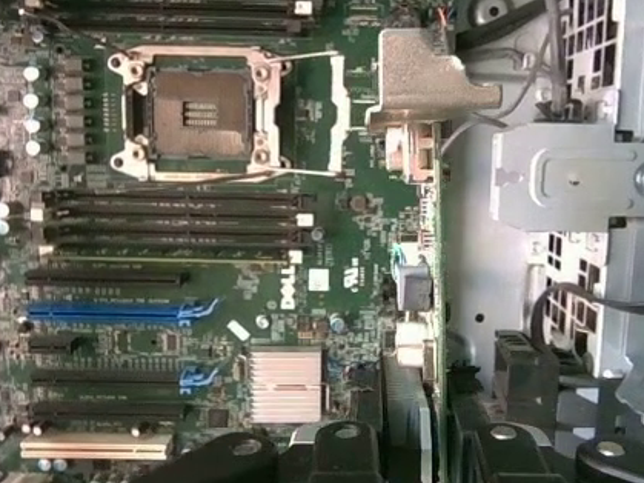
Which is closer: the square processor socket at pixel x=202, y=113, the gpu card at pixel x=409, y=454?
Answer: The gpu card.
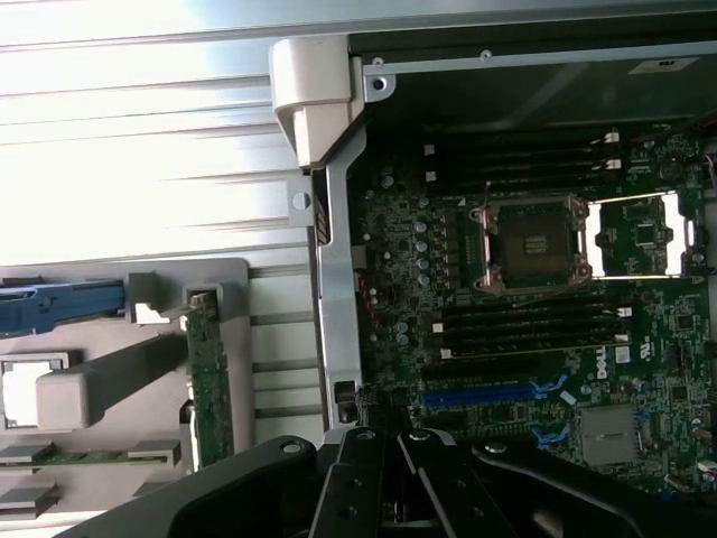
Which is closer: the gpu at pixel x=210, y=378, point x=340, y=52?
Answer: Point x=340, y=52.
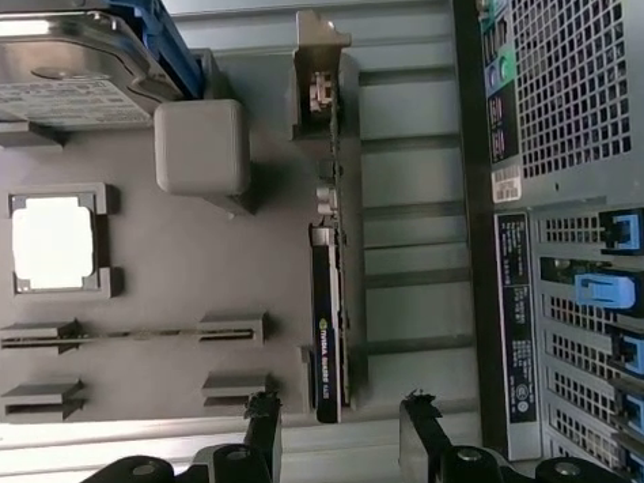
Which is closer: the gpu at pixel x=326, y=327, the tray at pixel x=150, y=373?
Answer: The gpu.
